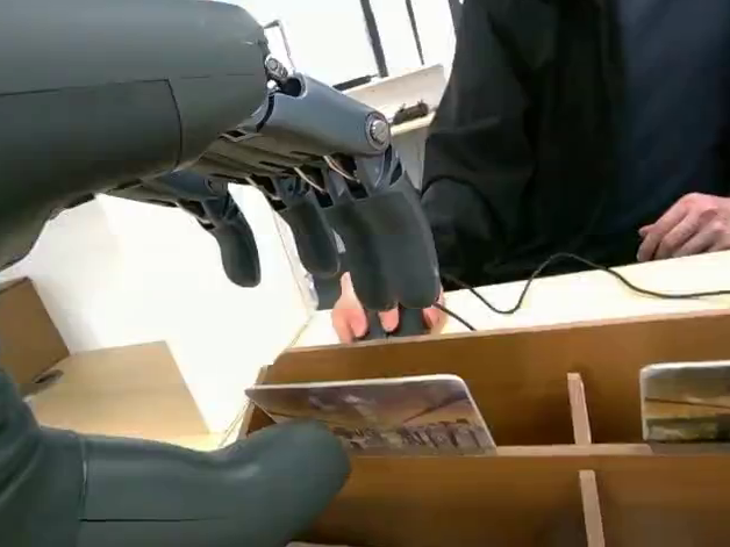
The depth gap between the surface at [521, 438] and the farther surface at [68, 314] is 47 cm.
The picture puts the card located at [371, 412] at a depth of 11 cm.
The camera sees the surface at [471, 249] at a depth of 63 cm.
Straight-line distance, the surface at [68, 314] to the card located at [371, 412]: 63 cm.
